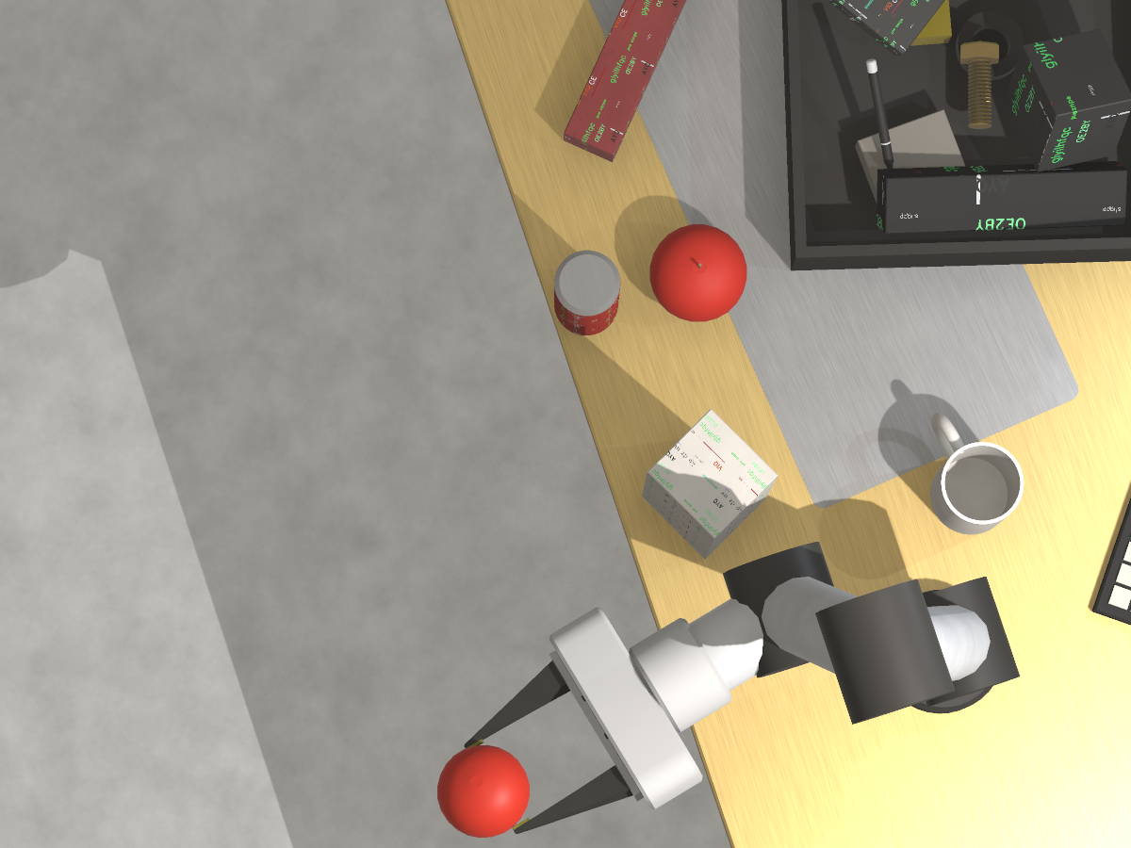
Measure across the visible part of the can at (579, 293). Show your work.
Actual size ≈ 5.2 cm
Opposite edges: (554, 293), (619, 293)
Size in the image = 619 - 554 = 65 px
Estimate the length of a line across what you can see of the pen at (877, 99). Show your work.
Actual size ≈ 9.4 cm
Opposite edges: (870, 60), (890, 168)
Size in the image = √((890 - 870)² + (168 - 60)²) = 110 px
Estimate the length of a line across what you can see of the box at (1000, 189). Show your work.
Actual size ≈ 5.2 cm
Opposite edges: (1000, 164), (1002, 229)
Size in the image = √((1002 - 1000)² + (229 - 164)²) = 65 px
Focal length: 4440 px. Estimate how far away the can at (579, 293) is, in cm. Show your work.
Distance = focal length × actual size / size in the image = 4440 × 5.2 / 65 = 355.2 cm
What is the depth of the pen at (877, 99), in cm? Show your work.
Distance = focal length × actual size / size in the image = 4440 × 9.4 / 110 = 379.4 cm
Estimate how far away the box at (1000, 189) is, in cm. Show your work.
Distance = focal length × actual size / size in the image = 4440 × 5.2 / 65 = 355.2 cm
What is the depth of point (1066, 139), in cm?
359.5
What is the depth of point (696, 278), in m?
3.601
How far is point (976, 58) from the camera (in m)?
3.645
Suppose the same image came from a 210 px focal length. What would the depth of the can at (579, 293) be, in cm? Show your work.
Distance = focal length × actual size / size in the image = 210 × 5.2 / 65 = 16.8 cm
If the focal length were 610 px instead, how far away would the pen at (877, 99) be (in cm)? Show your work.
Distance = focal length × actual size / size in the image = 610 × 9.4 / 110 = 52.1 cm
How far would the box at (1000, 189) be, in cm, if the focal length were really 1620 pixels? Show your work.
Distance = focal length × actual size / size in the image = 1620 × 5.2 / 65 = 129.6 cm
